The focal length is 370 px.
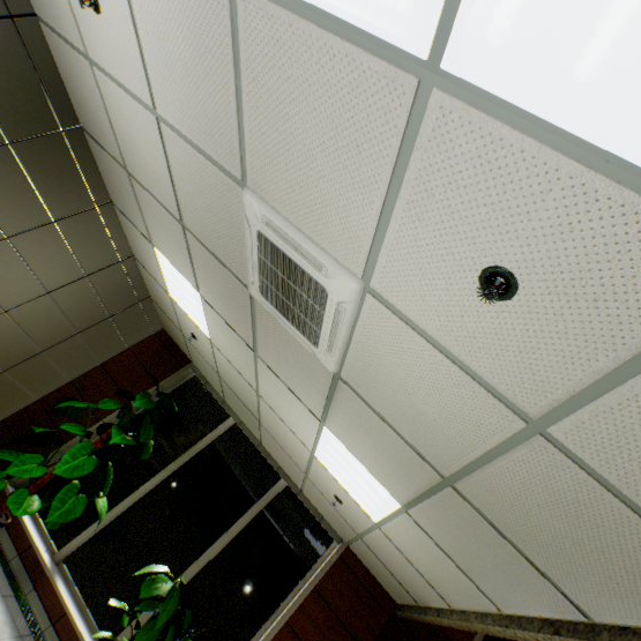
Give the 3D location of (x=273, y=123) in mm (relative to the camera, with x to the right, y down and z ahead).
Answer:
(-223, -945, 1740)

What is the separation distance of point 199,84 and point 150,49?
1.64ft

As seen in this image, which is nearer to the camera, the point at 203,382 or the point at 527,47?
the point at 527,47

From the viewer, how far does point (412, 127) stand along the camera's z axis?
4.05ft

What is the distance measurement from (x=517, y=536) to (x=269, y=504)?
463 cm

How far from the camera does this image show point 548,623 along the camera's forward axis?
2349mm

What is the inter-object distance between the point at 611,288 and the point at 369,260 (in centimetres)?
99

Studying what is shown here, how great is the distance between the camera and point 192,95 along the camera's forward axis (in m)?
2.13

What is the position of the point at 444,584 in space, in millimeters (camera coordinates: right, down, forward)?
(1144, 2424, 3445)

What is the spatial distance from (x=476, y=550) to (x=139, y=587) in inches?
191

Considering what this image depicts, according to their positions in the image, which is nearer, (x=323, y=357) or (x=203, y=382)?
(x=323, y=357)

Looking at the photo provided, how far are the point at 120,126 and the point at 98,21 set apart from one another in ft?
2.80

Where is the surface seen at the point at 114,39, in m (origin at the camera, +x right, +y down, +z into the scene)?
(-1.37, -1.88, 2.47)

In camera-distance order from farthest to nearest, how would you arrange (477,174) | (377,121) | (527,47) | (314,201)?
(314,201), (377,121), (477,174), (527,47)

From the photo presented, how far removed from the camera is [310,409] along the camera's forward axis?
361 cm

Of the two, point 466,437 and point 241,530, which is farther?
point 241,530

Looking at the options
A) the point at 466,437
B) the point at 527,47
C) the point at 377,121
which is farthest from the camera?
the point at 466,437

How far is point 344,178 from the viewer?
159 centimetres

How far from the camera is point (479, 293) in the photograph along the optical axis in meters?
1.39

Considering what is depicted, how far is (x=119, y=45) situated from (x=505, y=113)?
105 inches

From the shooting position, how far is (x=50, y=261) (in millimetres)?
4938

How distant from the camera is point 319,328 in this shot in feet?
7.89

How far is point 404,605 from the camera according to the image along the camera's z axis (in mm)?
4969
